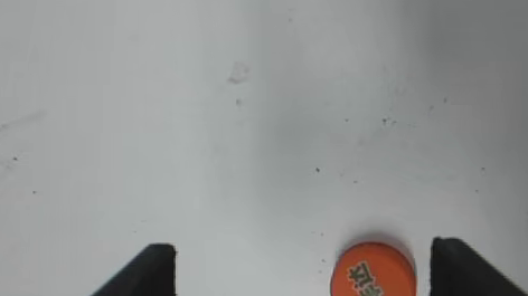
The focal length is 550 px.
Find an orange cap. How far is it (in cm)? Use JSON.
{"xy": [375, 278], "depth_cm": 16.9}
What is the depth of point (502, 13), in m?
0.166
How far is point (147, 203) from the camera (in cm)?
19.6
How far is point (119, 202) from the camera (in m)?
0.198
